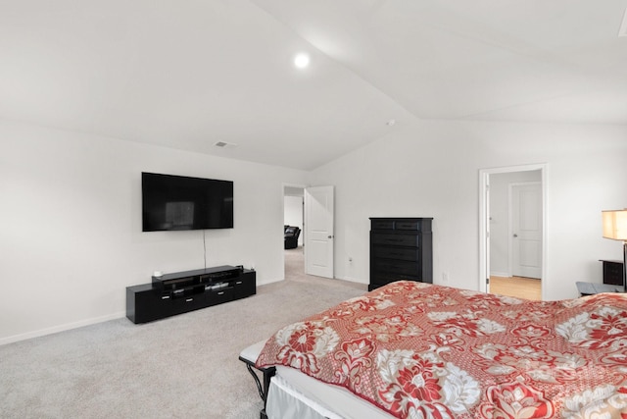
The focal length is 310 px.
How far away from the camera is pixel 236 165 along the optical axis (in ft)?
17.0

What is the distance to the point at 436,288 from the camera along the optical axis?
8.84 feet

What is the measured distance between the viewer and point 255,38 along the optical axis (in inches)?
105

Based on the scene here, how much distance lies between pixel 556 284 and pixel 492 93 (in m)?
2.50

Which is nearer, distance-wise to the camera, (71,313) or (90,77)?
(90,77)

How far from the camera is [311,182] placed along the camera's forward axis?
21.1 feet

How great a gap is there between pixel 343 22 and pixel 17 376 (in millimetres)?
3813

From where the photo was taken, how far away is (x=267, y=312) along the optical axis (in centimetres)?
401

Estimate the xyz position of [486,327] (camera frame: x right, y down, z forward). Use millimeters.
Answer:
(999, 679, 1771)

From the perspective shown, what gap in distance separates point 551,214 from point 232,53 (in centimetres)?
409

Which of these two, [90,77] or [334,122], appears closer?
[90,77]

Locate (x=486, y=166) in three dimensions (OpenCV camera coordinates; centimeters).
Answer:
(244, -61, 433)

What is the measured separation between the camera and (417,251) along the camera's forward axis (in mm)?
4574

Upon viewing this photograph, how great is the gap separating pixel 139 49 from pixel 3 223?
2.32 m

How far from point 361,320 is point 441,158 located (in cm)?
364

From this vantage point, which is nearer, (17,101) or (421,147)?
(17,101)

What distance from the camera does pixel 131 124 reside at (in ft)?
11.8

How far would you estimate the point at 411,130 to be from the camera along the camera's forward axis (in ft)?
16.6

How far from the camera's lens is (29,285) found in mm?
3281

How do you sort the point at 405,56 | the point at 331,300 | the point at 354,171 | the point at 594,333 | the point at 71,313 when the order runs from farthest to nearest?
the point at 354,171, the point at 331,300, the point at 71,313, the point at 405,56, the point at 594,333

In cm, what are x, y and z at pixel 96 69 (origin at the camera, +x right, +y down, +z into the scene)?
(-188, -121, 266)

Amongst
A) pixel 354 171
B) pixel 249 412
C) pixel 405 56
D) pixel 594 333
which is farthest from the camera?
pixel 354 171

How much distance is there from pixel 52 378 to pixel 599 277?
551cm
